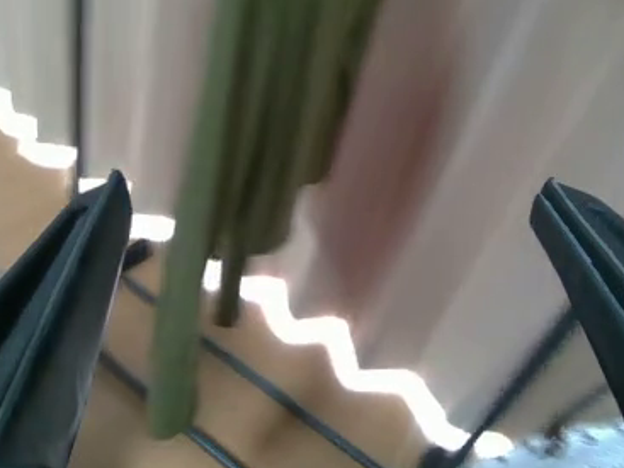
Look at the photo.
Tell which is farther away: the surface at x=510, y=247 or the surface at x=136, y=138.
The surface at x=136, y=138.

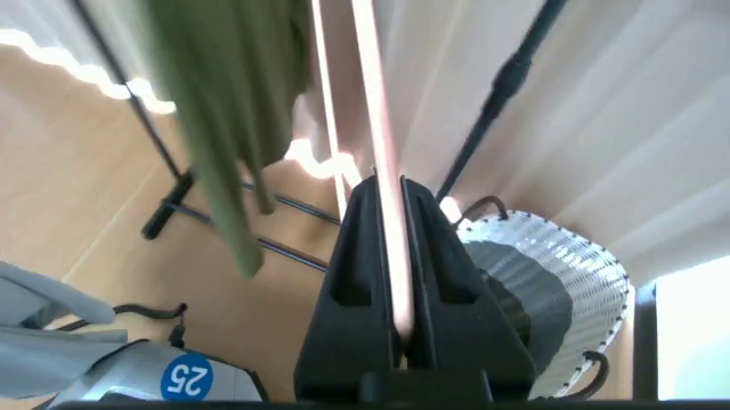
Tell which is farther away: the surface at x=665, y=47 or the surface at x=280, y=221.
The surface at x=280, y=221.

